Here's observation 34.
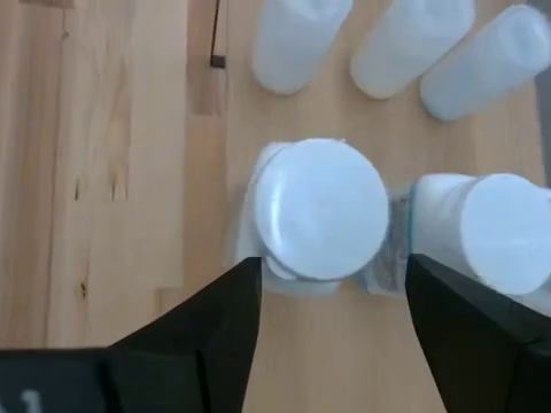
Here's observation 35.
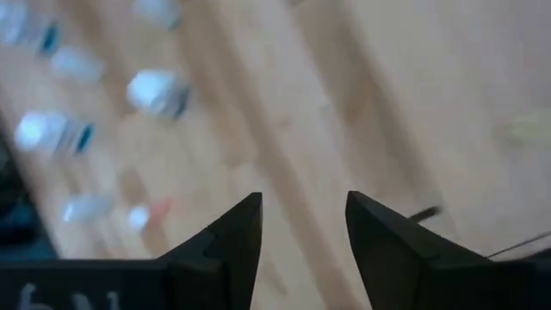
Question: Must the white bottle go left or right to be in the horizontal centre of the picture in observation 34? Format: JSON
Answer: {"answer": "left"}

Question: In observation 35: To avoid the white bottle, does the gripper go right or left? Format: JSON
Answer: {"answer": "right"}

